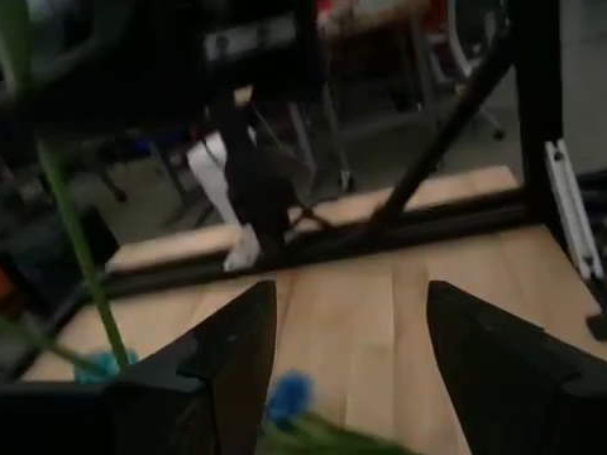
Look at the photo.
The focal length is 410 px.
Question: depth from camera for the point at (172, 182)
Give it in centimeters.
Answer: I'd say 333 cm.

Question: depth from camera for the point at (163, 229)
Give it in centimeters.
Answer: I'd say 295 cm.

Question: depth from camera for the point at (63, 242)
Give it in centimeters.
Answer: I'd say 216 cm.

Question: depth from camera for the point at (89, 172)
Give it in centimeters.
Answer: I'd say 394 cm.

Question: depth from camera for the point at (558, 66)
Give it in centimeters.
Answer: I'd say 40 cm.

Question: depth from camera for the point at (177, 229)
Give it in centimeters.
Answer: I'd say 288 cm.

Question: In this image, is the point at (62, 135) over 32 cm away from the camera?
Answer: no

